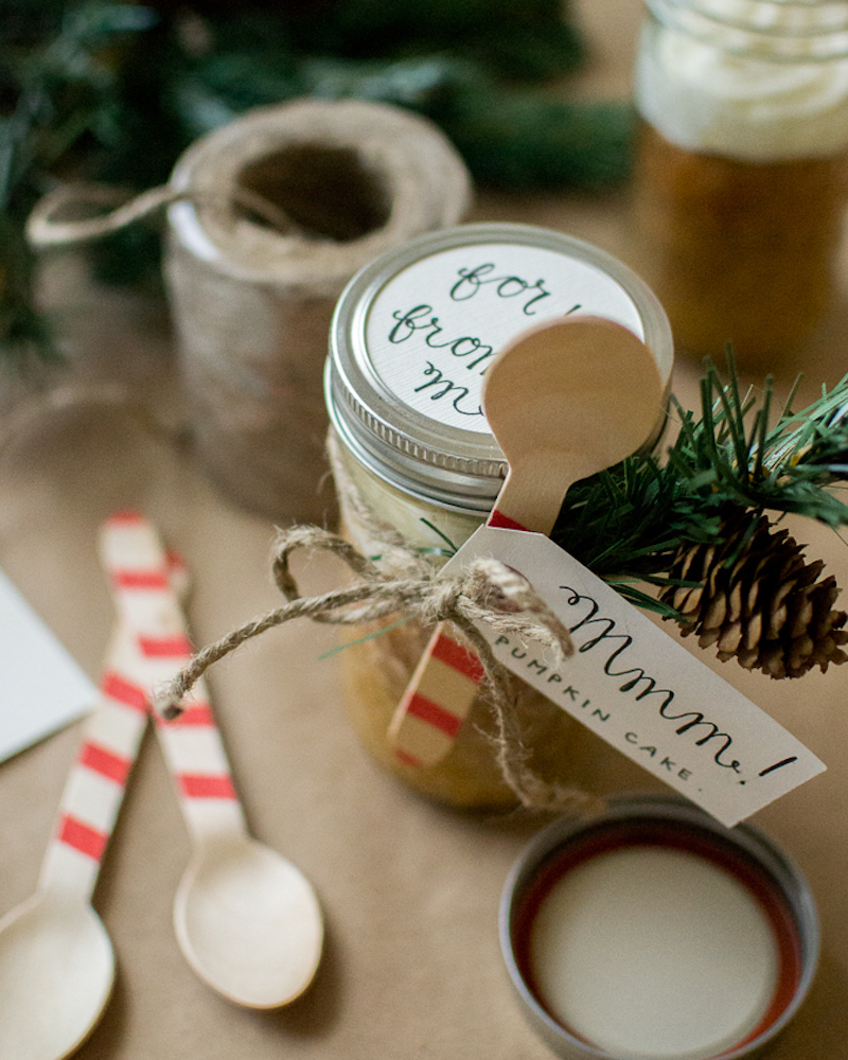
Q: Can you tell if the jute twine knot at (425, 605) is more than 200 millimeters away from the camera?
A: yes
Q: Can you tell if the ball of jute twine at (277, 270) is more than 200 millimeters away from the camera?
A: yes
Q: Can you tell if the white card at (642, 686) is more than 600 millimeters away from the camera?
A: no
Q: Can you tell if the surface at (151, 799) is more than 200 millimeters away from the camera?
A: yes
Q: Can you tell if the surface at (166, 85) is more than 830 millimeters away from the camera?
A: no
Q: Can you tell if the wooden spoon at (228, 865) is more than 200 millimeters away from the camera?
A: yes
